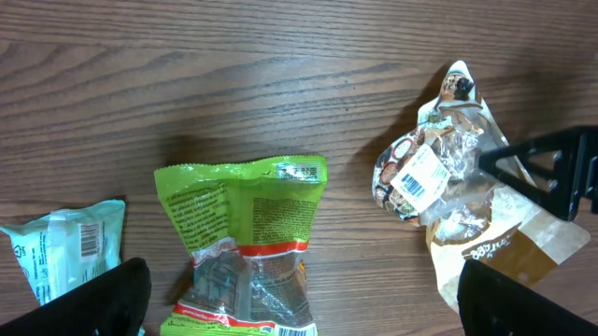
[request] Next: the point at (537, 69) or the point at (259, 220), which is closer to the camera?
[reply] point at (259, 220)
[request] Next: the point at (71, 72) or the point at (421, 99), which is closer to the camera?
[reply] point at (71, 72)
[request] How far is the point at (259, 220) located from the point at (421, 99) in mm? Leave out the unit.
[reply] 189
